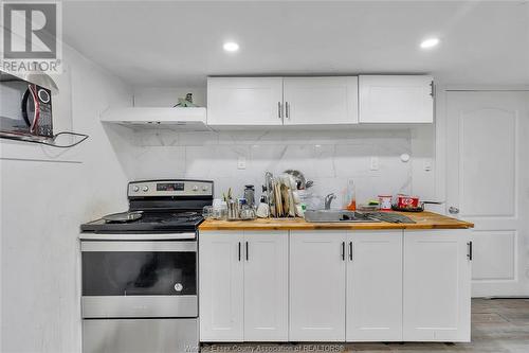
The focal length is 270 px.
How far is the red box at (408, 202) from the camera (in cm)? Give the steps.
Edges: (396, 201), (420, 202)
Actual size ≈ 20.8 cm
Apparent size = √((420 − 396)² + (202 − 201)²) = 24 px
Depth = focal length × actual size ÷ apparent size = 270 × 20.8 ÷ 24 = 234.0 cm
